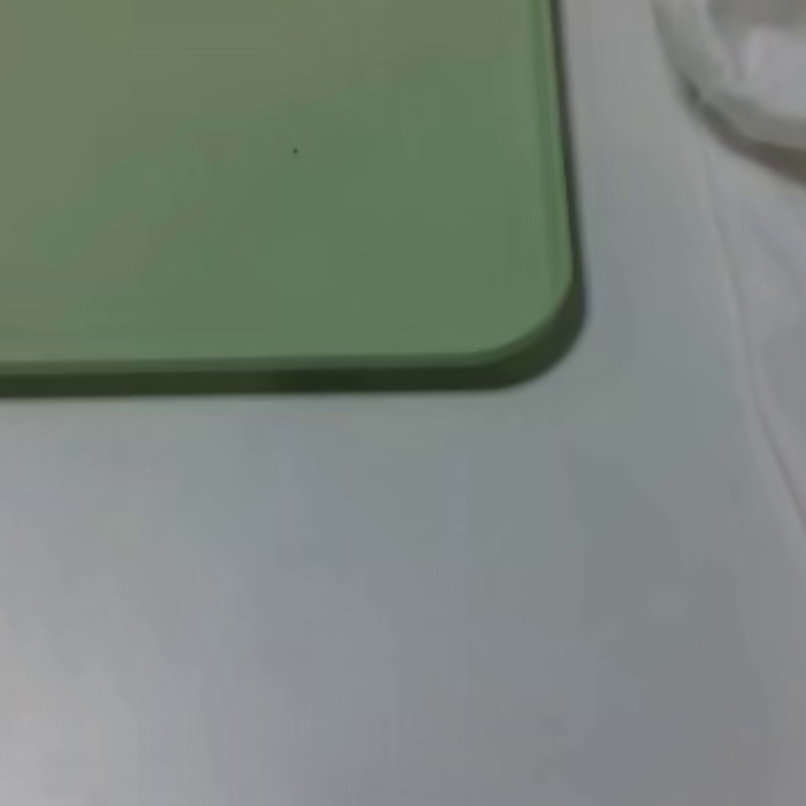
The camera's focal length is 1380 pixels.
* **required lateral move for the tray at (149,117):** left
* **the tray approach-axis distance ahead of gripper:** 34.7 cm
